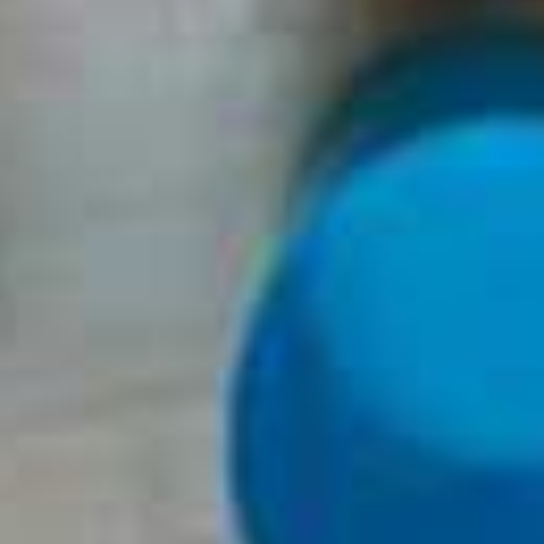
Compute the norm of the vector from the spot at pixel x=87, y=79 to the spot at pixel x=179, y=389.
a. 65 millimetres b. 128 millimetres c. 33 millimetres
a.
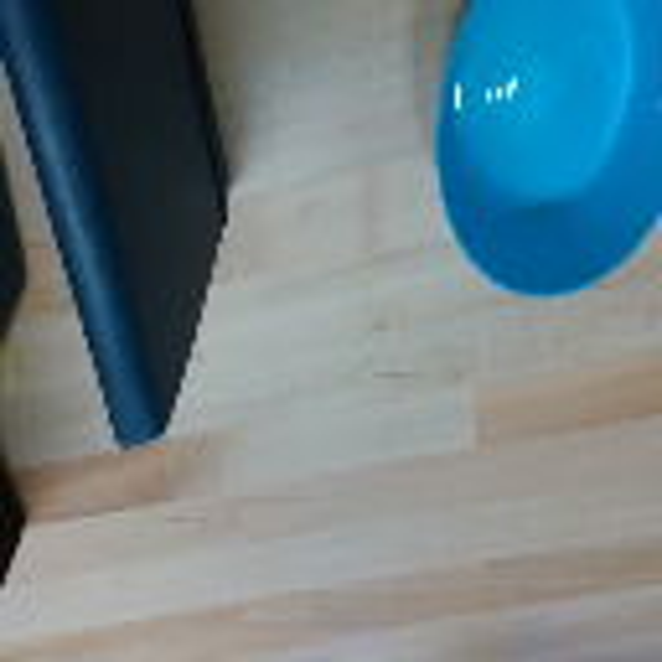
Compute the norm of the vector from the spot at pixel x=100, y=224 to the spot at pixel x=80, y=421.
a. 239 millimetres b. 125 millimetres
a.
